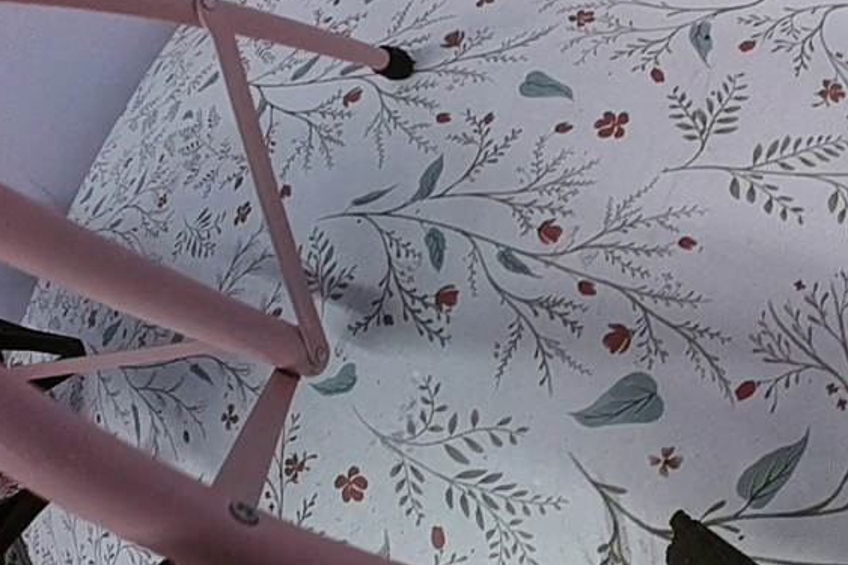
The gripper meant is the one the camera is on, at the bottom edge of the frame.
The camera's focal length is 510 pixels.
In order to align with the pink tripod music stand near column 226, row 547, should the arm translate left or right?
left
